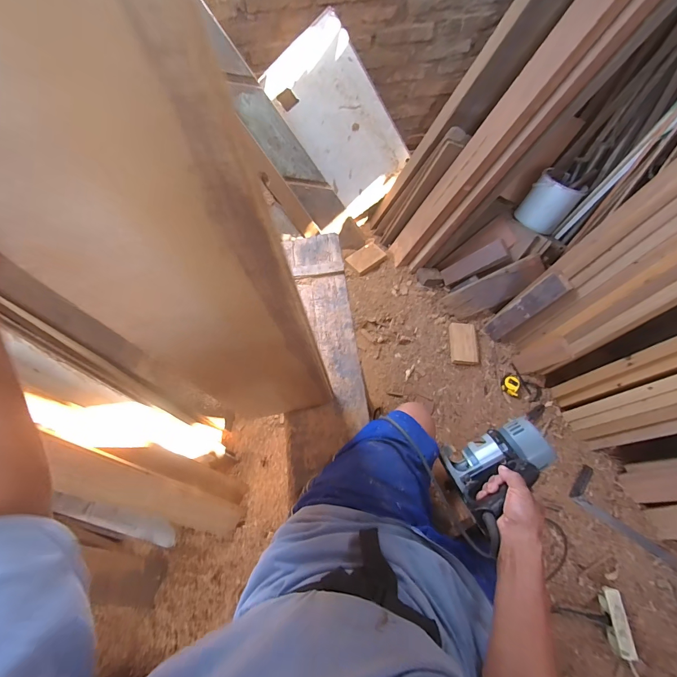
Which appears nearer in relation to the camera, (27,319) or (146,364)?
(27,319)

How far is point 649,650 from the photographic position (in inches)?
38.87

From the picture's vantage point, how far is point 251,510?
1017mm

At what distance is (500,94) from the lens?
1140mm

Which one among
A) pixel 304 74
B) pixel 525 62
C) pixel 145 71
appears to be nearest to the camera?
pixel 145 71

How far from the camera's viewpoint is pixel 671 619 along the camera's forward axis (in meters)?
1.02

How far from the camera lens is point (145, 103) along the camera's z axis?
0.640 ft

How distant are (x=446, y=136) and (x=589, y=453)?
4.135ft

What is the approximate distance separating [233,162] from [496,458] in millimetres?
679

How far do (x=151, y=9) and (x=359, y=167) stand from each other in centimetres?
146.8

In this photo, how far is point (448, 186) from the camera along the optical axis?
1.29 meters

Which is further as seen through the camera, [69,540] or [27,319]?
[27,319]

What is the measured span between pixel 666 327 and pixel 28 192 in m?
1.69

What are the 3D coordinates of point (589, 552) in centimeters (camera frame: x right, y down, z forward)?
(80.3, 68.6, 108.6)

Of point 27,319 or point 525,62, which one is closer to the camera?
point 27,319

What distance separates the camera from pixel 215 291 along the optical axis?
34.4 centimetres

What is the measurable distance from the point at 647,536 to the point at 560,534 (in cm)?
28.2

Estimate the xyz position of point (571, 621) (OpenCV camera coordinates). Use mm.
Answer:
(704, 853, 1023)

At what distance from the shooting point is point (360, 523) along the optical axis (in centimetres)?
49.7

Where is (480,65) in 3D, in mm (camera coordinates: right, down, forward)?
(469, -901, 1115)

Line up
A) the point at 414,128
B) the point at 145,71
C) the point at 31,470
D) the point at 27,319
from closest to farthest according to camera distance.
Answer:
1. the point at 145,71
2. the point at 31,470
3. the point at 27,319
4. the point at 414,128

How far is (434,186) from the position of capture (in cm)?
135.8

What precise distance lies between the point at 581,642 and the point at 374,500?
102.1cm
